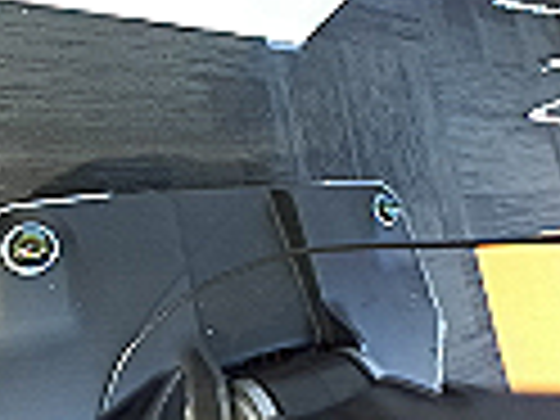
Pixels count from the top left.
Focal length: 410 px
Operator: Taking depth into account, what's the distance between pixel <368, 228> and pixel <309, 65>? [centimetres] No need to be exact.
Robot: 58 cm.
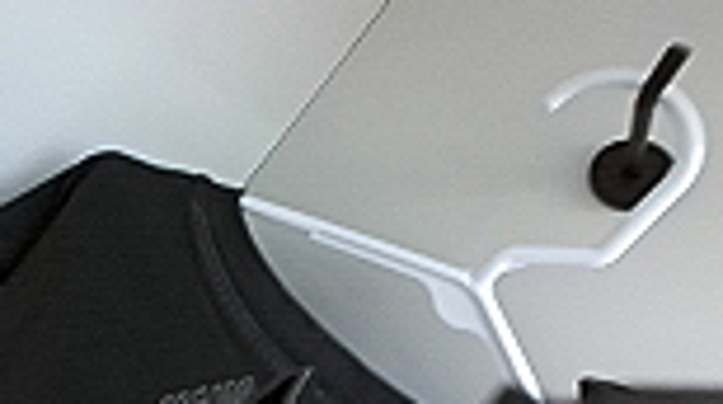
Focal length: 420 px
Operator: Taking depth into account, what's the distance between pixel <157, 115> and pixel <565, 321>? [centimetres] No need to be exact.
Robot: 36 cm.
